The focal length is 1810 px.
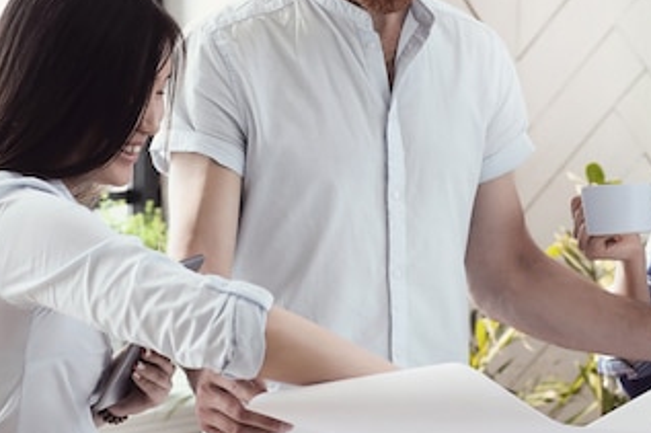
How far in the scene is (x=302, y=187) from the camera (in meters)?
2.17

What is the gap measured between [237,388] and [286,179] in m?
0.41

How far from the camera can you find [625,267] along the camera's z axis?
2.41 m

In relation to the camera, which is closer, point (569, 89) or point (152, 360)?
point (152, 360)

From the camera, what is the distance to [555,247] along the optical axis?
11.2ft

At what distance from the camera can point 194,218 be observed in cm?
211

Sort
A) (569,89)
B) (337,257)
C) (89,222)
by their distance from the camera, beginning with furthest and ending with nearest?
(569,89) > (337,257) > (89,222)

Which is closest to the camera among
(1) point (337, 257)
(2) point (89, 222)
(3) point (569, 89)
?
(2) point (89, 222)

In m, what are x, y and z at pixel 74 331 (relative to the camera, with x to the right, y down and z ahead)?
(-0.25, 0.11, 1.78)

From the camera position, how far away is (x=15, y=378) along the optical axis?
1735 millimetres

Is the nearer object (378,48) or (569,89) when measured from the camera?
(378,48)

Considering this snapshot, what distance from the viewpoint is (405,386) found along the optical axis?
1763 mm

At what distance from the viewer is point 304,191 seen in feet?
7.12

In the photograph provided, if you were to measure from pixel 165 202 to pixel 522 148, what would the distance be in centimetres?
144

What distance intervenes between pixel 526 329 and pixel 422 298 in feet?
0.83

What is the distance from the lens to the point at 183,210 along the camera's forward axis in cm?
212

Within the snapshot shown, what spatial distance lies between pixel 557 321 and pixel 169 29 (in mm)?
789

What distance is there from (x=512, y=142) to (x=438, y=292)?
0.25 m

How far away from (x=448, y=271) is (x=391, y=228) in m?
0.10

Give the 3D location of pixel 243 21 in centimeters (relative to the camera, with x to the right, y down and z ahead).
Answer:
(-10, -24, 222)

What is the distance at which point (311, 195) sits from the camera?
7.12 feet

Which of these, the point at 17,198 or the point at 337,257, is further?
the point at 337,257

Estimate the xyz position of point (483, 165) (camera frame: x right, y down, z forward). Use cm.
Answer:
(21, -7, 234)
